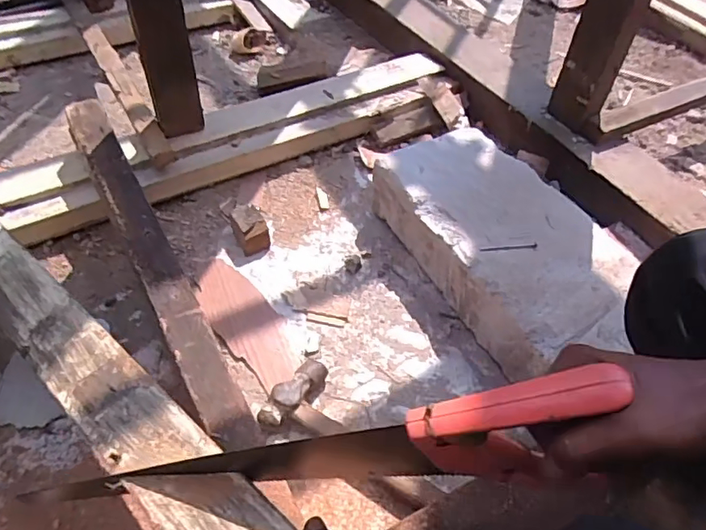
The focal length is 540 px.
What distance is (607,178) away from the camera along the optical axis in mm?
776

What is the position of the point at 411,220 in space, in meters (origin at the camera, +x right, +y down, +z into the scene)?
(0.080, -0.060, 0.731)

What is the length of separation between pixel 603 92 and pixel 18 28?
1139 mm

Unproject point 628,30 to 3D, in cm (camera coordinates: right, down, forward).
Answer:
(36.6, -31.2, 71.5)

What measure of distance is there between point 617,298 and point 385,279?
290mm

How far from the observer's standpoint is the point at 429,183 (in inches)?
28.70

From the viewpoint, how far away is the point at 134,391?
458 millimetres

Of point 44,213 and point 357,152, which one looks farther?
point 357,152

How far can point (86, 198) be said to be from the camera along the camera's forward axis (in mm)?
759

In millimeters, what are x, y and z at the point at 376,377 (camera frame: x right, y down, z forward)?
(28, 137, 653)

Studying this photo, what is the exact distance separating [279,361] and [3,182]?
0.46 metres

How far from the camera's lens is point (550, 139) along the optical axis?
85.1 cm

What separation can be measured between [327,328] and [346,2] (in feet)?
2.74

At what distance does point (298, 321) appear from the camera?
698 mm

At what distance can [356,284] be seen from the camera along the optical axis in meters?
0.74

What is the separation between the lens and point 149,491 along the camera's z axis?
404 mm

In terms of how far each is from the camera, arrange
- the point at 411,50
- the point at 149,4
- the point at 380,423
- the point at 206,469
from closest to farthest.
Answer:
the point at 206,469 → the point at 380,423 → the point at 149,4 → the point at 411,50

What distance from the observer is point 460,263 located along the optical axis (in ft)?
2.15

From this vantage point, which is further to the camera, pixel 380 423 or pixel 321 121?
pixel 321 121

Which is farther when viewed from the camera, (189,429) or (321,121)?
(321,121)

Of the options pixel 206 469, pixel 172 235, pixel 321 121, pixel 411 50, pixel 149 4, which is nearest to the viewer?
pixel 206 469

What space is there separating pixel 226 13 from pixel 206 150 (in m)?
0.60

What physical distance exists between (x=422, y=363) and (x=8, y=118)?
889mm
